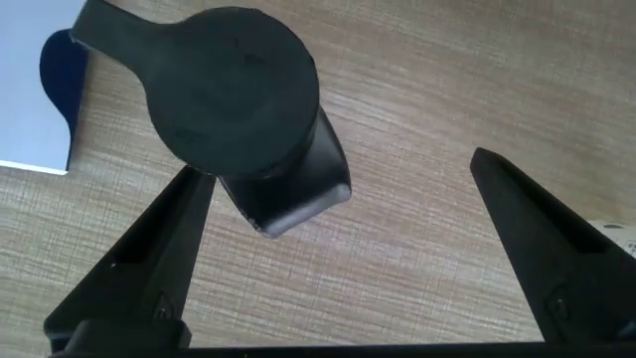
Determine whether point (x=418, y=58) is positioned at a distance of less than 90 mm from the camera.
no

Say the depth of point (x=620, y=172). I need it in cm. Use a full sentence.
The range from the camera to point (x=620, y=172) is 19.8 cm.

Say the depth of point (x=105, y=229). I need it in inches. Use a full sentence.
Seen from the camera, point (x=105, y=229) lies at a depth of 7.1 in.

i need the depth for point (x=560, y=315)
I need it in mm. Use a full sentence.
The camera sees point (x=560, y=315) at a depth of 78 mm.

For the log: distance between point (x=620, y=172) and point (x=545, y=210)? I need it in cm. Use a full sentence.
Point (x=545, y=210) lies at a distance from point (x=620, y=172) of about 16.9 cm.

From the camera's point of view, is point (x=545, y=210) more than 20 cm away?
no

